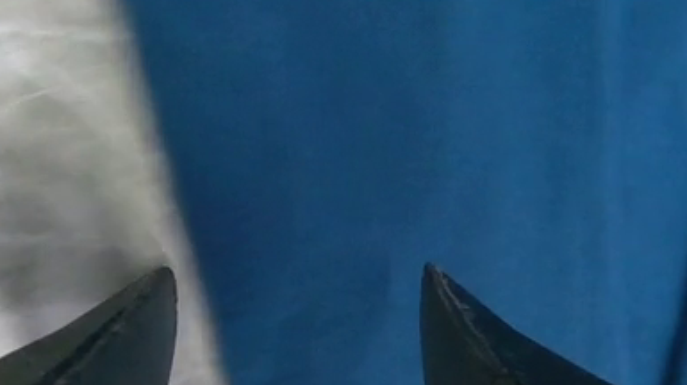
In this image, the depth of the blue cloth located at x=529, y=32 is roughly 16 centimetres.
With respect to the fingers, the blue cloth located at x=529, y=32 is located on the right.
